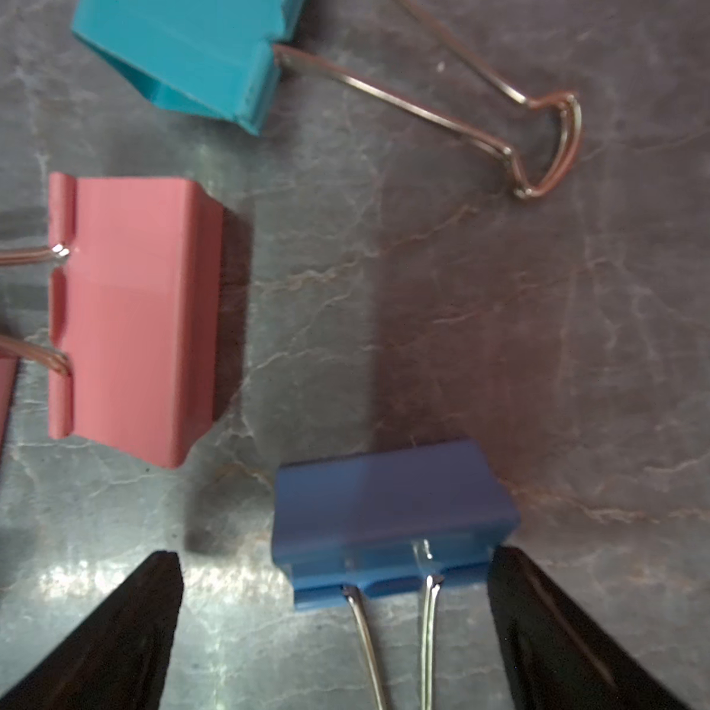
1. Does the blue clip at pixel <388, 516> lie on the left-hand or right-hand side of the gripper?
From what I can see, right.
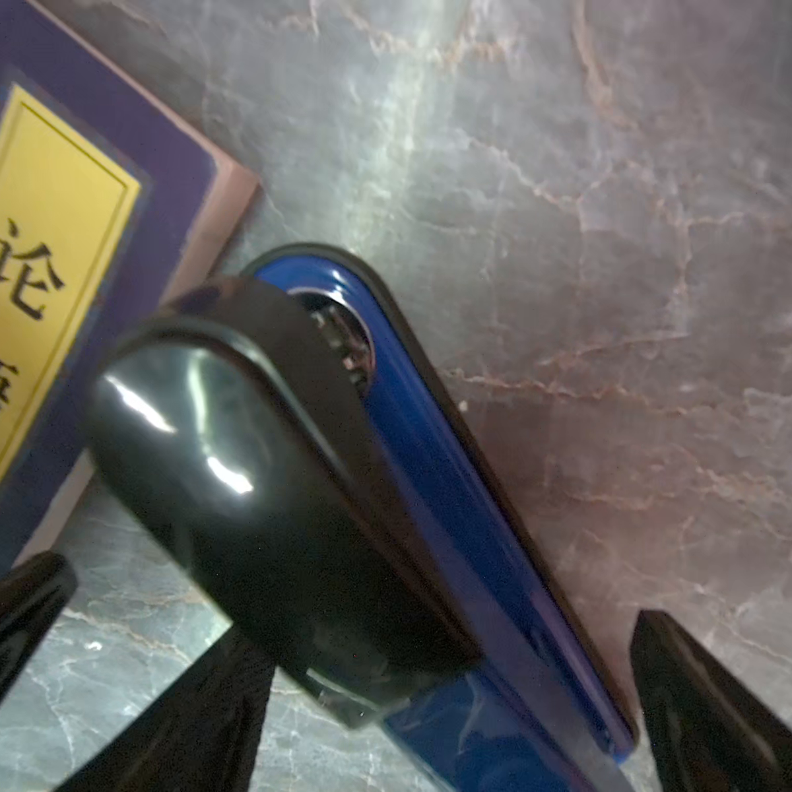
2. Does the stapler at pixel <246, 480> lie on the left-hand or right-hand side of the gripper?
From what I can see, left.
